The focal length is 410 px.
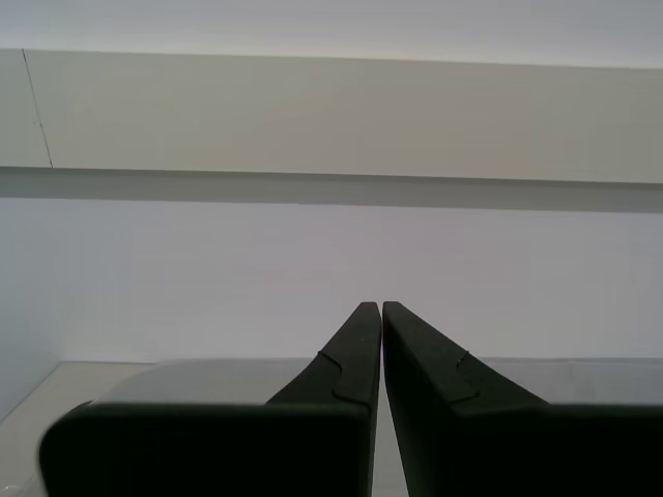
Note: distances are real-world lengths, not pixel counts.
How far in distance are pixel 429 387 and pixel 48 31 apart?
530mm

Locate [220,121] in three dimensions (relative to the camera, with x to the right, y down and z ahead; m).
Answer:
(-0.124, -0.137, 0.426)

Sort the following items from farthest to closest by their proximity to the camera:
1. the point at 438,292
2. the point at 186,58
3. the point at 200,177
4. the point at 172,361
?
the point at 172,361
the point at 438,292
the point at 200,177
the point at 186,58

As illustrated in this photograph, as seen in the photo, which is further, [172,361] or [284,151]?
[172,361]

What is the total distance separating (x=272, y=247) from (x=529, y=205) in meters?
0.325

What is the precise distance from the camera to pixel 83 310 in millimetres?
564

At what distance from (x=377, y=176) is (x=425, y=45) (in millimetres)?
148

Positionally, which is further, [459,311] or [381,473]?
[459,311]

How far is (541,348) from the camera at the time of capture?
0.584m

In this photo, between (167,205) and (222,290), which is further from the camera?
(222,290)

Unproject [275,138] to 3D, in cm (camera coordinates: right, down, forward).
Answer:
(-6.7, -12.1, 43.3)

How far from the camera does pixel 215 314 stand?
1.854 feet

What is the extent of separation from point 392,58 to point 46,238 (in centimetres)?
48.0

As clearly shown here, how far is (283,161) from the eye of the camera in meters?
0.442

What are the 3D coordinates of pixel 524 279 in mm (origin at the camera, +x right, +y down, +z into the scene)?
(247, 36, 540)

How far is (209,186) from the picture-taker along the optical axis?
19.52 inches

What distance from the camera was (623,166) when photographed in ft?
1.444

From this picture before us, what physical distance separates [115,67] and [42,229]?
24.5cm

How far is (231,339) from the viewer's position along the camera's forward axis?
581 millimetres

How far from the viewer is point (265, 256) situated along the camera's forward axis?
53.1cm

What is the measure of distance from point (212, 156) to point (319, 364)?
0.413 metres

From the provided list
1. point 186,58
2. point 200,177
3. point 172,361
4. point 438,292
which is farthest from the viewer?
point 172,361

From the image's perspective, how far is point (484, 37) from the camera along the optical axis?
41.8cm
